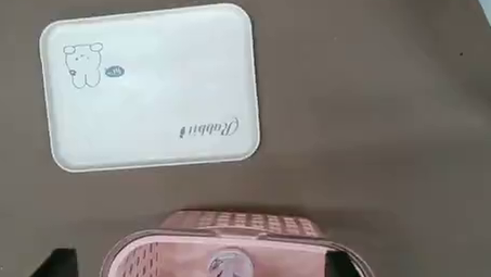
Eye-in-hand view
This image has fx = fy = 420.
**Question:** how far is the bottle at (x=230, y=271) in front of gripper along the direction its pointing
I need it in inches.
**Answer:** 14.0

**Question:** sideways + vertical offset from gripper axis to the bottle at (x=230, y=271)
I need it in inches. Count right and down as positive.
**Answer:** 0.3, 7.4

